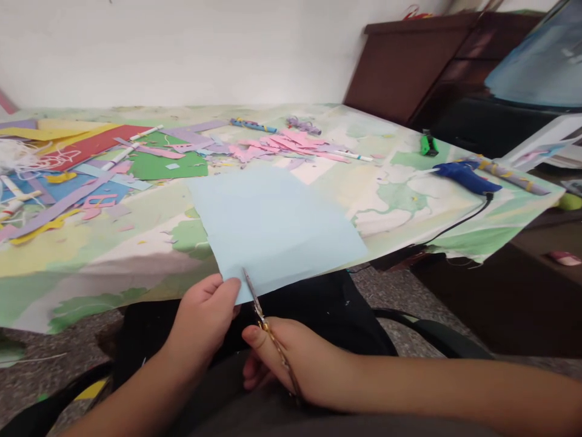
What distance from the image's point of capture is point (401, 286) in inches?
39.77

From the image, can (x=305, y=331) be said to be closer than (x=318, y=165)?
Yes

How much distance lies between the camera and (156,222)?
229mm

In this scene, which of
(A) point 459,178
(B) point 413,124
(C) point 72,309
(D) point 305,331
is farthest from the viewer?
(B) point 413,124

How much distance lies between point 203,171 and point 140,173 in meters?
0.108

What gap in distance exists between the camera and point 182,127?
1.637 ft

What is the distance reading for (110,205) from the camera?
242mm

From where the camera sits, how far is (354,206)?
0.312 metres

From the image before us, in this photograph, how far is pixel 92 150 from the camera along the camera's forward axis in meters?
0.336

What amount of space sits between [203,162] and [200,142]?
0.414 feet

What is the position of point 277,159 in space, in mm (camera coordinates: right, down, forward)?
(-33, -165, 403)

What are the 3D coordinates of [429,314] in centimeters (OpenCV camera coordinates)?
(59.3, 55.8, 92.7)

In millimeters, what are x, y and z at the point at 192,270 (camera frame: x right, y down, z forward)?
(-136, 95, 243)

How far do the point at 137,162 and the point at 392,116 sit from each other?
835 mm

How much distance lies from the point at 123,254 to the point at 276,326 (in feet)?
0.639

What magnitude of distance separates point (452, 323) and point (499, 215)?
0.788m

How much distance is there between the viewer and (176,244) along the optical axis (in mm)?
207

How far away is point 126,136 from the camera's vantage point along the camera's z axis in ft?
1.328

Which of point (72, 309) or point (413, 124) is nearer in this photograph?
point (72, 309)

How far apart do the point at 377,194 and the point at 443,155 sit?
0.311 meters

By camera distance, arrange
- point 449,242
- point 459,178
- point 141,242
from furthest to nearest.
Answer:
1. point 449,242
2. point 459,178
3. point 141,242

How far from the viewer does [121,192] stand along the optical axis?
0.264 metres

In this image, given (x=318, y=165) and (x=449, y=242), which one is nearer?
(x=318, y=165)
